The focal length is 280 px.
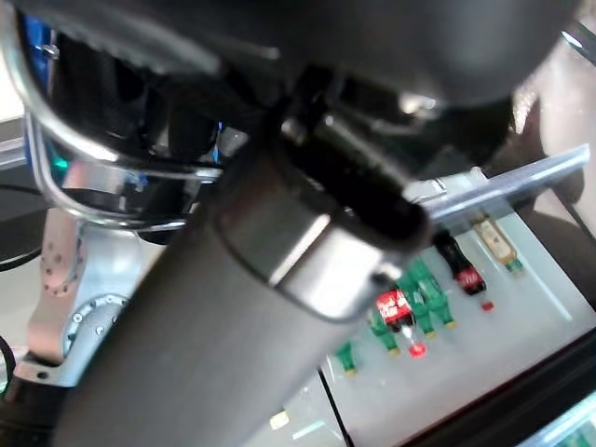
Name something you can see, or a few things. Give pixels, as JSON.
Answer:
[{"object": "wire handle", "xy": [83, 178]}]

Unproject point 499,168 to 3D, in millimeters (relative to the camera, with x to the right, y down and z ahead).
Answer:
(692, -228, 944)

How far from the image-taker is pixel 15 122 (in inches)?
20.26

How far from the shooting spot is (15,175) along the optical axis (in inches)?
19.97

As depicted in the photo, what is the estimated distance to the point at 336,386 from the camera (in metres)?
0.606

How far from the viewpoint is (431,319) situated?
2.127 feet

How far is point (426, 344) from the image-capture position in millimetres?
637

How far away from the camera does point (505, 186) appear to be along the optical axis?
21.58 inches

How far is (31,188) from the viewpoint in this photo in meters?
0.514

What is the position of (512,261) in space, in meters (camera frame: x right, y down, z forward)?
(0.534, 0.067, 0.683)

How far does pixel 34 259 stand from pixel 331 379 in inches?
28.96

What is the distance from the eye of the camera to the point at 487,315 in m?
0.665

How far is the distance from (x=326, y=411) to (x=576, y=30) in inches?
42.13
